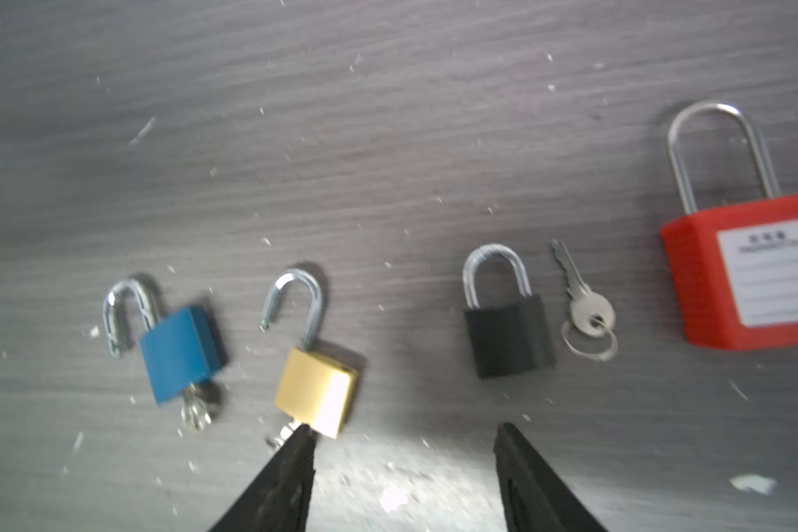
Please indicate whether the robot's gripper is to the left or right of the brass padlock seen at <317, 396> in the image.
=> right
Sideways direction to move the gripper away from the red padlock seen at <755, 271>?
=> left
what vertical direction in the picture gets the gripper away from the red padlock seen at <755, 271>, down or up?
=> down
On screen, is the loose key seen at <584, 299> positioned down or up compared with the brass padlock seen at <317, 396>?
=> up
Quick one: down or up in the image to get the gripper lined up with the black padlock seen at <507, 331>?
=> up
